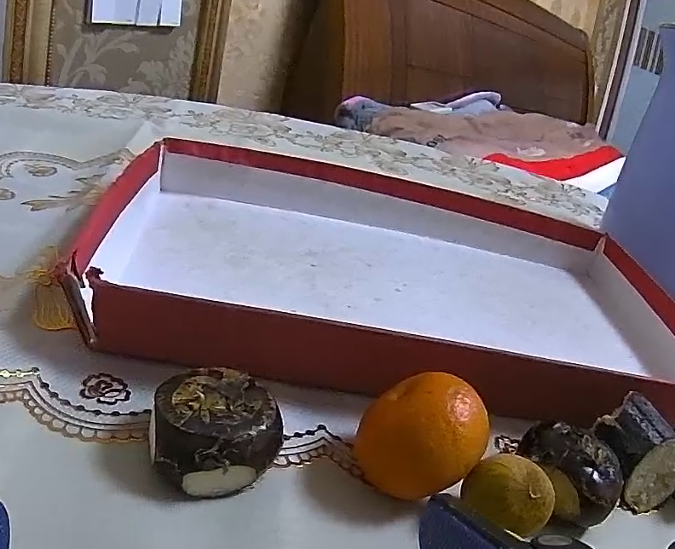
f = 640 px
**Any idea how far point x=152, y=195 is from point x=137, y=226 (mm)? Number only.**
49

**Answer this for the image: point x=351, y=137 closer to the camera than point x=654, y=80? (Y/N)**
Y

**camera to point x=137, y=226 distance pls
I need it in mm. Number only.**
316

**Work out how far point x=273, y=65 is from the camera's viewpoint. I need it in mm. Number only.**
1243

